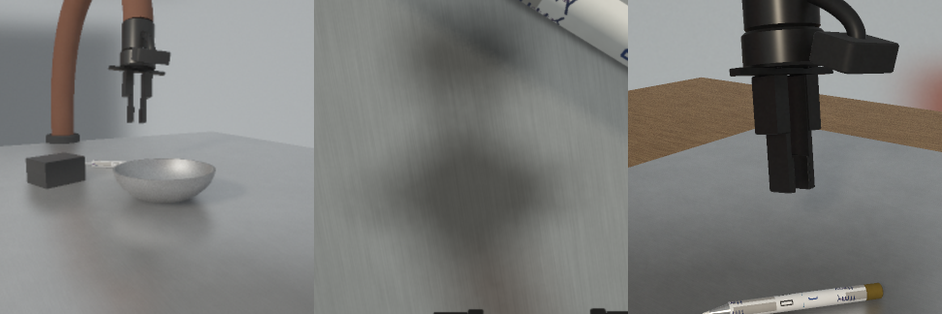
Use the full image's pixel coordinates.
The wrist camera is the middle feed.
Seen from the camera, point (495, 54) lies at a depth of 18.1 centimetres.
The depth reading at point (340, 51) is 18.1 centimetres.
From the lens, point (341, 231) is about 18.7 centimetres away.
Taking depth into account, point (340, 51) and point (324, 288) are 6.2 centimetres apart.
